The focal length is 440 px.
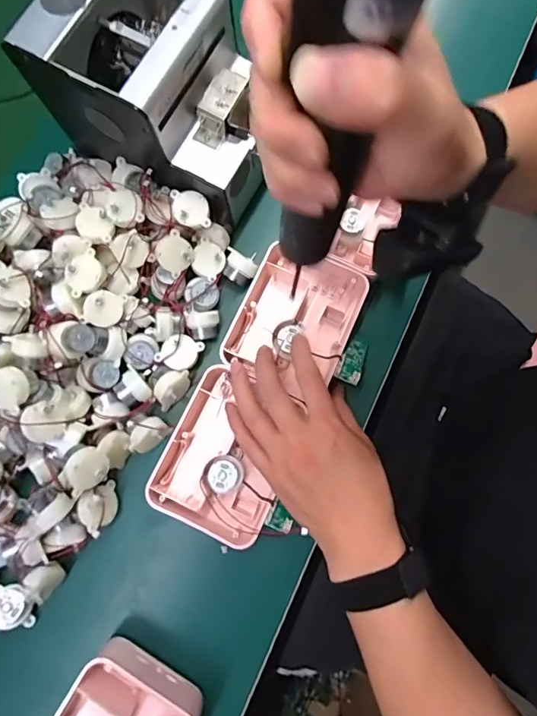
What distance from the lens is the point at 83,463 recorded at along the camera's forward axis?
36.7 centimetres

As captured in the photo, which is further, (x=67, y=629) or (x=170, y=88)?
(x=67, y=629)

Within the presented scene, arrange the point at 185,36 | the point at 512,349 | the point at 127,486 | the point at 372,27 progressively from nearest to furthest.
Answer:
1. the point at 372,27
2. the point at 185,36
3. the point at 127,486
4. the point at 512,349

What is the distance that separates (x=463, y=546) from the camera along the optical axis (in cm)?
39.0

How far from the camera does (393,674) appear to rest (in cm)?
30.7

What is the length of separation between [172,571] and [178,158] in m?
0.36

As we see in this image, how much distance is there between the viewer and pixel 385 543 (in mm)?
311

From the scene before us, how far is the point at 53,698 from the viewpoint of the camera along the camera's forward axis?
0.39 metres

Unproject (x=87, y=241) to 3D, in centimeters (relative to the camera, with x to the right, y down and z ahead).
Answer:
(-15.8, -10.6, 39.4)

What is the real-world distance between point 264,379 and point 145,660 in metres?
0.25

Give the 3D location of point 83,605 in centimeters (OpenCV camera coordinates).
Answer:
(-15.2, 20.3, 39.8)

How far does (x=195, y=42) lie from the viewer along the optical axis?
1.074ft

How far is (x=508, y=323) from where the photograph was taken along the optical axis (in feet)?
1.73

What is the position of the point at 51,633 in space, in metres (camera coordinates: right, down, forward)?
(-0.177, 0.224, 0.397)

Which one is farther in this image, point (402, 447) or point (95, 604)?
point (402, 447)

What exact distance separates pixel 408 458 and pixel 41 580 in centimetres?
33.5

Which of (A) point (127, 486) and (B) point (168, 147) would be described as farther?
(A) point (127, 486)

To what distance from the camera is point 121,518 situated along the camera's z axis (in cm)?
41.8

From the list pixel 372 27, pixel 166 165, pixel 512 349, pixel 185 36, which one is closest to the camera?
pixel 372 27

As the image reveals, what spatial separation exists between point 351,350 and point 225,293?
13.6 cm

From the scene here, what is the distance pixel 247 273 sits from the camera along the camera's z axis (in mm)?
416

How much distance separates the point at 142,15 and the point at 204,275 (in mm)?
230
